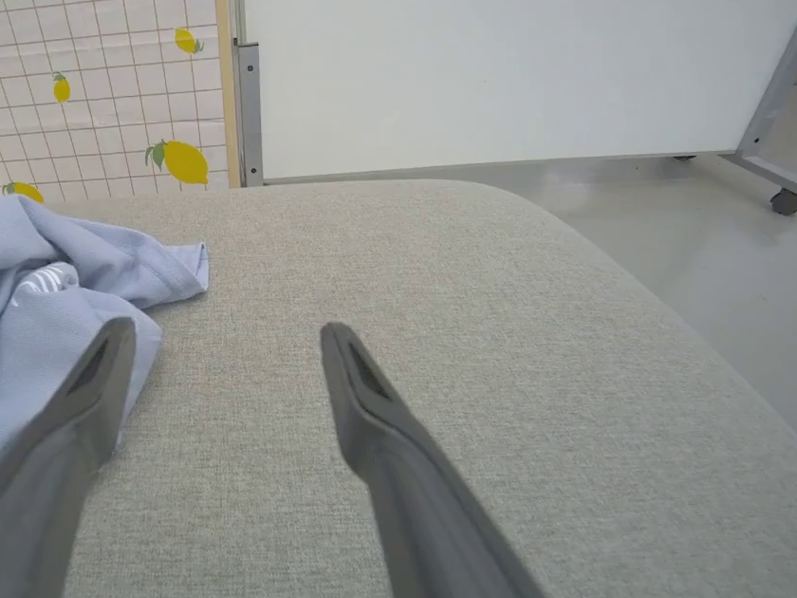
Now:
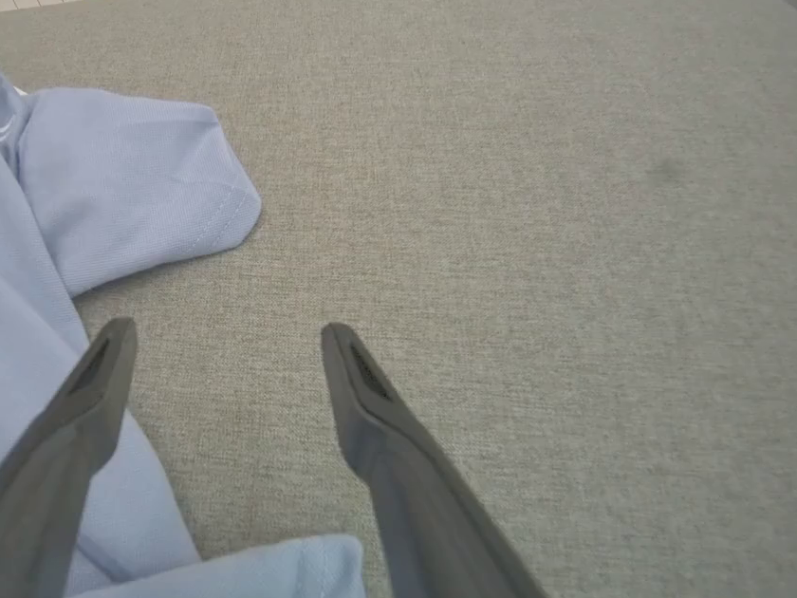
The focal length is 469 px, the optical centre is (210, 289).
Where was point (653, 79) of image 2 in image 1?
[434, 264]
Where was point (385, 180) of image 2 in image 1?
[236, 345]
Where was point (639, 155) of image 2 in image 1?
[426, 319]
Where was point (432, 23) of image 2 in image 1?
[276, 229]
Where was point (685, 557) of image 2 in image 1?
out of view
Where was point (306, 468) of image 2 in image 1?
out of view
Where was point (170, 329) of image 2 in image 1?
hidden
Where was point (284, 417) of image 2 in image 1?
[142, 558]
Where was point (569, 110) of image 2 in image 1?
[374, 289]
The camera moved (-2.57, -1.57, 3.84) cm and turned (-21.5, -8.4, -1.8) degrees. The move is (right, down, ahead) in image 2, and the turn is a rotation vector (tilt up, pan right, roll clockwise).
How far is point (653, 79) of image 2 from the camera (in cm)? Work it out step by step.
Same point in image 1: (434, 264)
Lens distortion: too large to triangulate
Estimated depth ≈ 22.8 cm
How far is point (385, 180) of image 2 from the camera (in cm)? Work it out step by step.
Same point in image 1: (236, 345)
Lens distortion: small
With the camera's turn undone = (236, 345) rotated by (21.5, 8.4, 1.8) degrees = (310, 167)
Disparity in x = 310 - 385 = -75 px
Pixels from centre = 310 - 210 = 100 px
Depth = (focal length · move right - pixels from centre · move ahead) / disparity = (469 · (-2.57) - 100 · 3.84) / (-75) = (-1205.33 - 384) / (-75) = -1589.33 / (-75) = 21.2 cm
